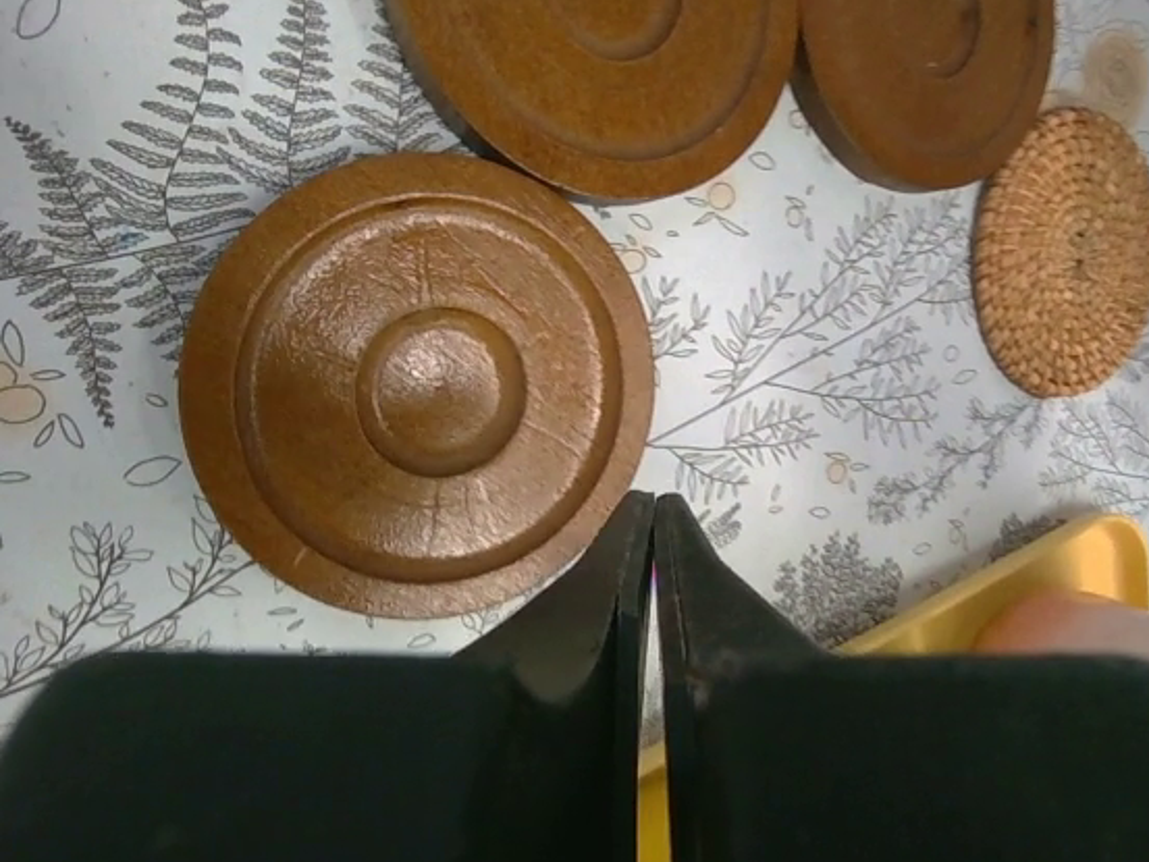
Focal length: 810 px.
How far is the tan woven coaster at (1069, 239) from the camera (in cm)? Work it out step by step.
Actual size ≈ 10.5 cm
Edge pixels: (1067, 109), (1067, 393)
Size in the image = 393 - 109 = 284 px
Depth = focal length * actual size / size in the image = 810 * 10.5 / 284 = 29.9 cm
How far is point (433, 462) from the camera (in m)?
0.19
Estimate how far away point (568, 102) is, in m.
0.19
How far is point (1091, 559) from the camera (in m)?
0.33
